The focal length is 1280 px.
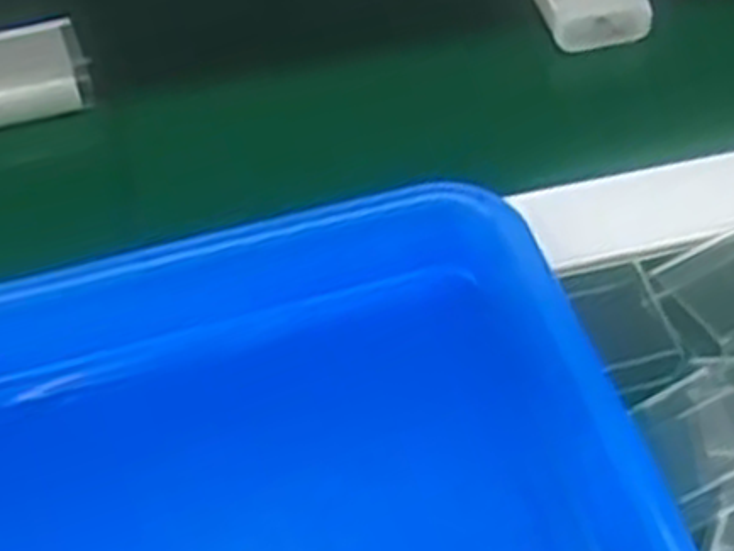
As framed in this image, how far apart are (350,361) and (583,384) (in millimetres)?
83

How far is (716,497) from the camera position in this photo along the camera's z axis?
1.271 feet

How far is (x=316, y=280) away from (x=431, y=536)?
0.331 feet

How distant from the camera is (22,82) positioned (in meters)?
0.516

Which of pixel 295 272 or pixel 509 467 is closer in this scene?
pixel 509 467

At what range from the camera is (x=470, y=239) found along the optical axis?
43.3cm

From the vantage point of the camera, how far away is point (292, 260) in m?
0.446

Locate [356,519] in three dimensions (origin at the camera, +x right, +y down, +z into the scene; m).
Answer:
(-0.002, 0.076, 0.403)

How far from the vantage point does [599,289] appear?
44.1cm

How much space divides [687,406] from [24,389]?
215 millimetres

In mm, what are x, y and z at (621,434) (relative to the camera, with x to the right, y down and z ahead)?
(77, 48, 377)

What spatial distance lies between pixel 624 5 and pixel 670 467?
21.2cm

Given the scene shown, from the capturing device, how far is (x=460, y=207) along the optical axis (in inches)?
17.21

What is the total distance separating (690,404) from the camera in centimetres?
41.5

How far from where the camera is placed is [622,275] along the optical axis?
0.439 metres

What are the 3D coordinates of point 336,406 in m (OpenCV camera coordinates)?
(-0.009, 0.043, 0.424)

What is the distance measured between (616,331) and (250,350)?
0.125 m

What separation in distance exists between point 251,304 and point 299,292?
0.017m

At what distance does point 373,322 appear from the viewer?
1.426 ft
